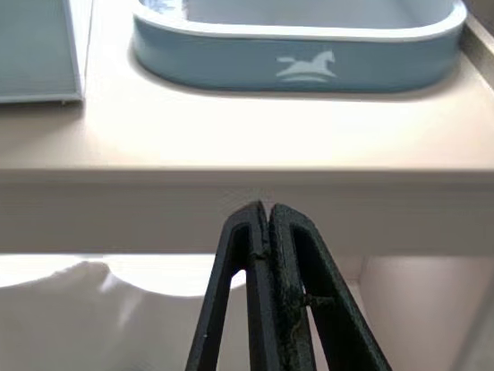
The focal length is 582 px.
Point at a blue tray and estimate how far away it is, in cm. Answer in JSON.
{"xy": [303, 67], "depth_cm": 53.3}
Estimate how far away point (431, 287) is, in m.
0.693
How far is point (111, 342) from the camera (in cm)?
73.8
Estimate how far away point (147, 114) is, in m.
0.510
